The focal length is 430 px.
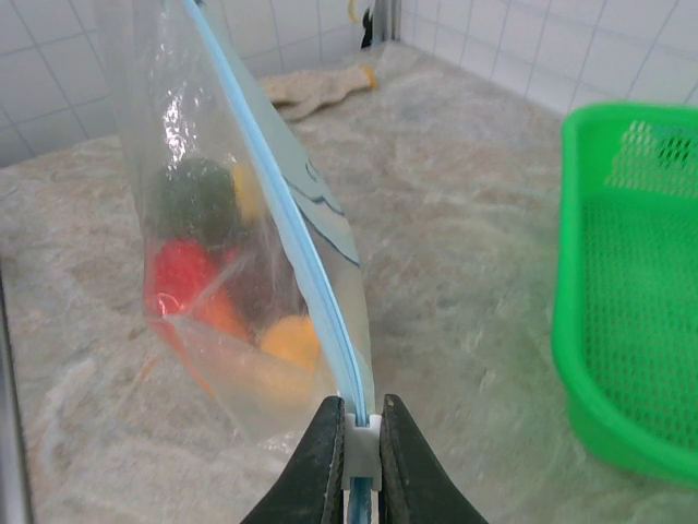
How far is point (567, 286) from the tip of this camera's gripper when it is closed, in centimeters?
22.8

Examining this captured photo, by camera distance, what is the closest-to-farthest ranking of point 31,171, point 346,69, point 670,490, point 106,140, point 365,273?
point 670,490 < point 365,273 < point 31,171 < point 106,140 < point 346,69

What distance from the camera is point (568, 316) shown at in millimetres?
260

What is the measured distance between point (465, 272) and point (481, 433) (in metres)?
0.158

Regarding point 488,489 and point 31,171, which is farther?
point 31,171

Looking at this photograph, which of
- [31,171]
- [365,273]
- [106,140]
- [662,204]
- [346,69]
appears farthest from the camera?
[346,69]

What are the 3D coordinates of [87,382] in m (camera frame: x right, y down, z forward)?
(-0.222, 0.100, 0.354)

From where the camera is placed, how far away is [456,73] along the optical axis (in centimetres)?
71.6

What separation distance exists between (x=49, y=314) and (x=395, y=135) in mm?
457

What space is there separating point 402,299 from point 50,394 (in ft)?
1.016

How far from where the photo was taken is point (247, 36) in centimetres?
72.8

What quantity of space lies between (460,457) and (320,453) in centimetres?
27.0

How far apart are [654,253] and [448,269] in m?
0.202

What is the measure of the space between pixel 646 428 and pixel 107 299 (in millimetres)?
473

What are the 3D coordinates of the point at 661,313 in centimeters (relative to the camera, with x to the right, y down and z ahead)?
(27.0, 4.5, 36.9)

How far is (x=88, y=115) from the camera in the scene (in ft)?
2.164

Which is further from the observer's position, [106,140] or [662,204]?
[106,140]

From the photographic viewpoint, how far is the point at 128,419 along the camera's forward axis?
0.330 meters

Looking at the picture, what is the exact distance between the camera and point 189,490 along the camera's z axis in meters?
0.294

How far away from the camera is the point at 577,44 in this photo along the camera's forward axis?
0.581 meters

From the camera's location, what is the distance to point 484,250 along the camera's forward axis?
43.6cm

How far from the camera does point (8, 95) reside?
1.931 feet

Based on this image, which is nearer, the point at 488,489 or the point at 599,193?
the point at 488,489

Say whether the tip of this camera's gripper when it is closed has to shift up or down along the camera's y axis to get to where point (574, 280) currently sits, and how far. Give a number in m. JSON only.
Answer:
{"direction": "up", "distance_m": 0.023}

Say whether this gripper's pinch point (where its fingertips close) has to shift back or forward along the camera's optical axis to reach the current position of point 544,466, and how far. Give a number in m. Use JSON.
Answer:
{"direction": "forward", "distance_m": 0.199}

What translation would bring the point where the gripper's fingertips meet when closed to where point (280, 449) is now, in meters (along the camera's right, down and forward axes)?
(-0.054, 0.099, 0.210)

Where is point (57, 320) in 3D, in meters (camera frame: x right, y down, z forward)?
(-0.281, 0.055, 0.401)
